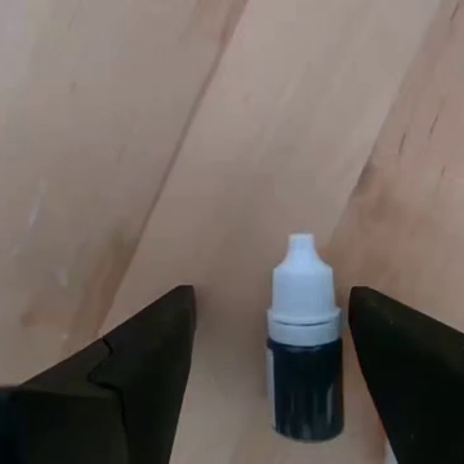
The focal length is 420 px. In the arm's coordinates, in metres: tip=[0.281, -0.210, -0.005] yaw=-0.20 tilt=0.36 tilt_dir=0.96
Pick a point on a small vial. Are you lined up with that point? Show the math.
Small vial: pixel (303, 313)
Spot straight below the gripper: (275, 308)
Error right in the image ≈ 0.004 m
Error up in the image ≈ 0.001 m
Image right, in the arm's axes = (cos(yaw), sin(yaw)) = (cos(-0.20), sin(-0.20)) = (0.980, -0.199)
Image up, in the arm's axes = (-sin(yaw), cos(yaw)) = (0.199, 0.980)
Move = error right · image right + error up · image up = 0.004 · (0.980, -0.199) + 0.001 · (0.199, 0.980) = (0.004, 0.000) m
New position = tip + move = (0.281, -0.210) + (0.004, 0.000) = (0.285, -0.210) m
Length of the move = √(0.004² + 0.000²) = 0.004 m
Lined up (within 0.02 m)? 0.004 < 0.02, so yes
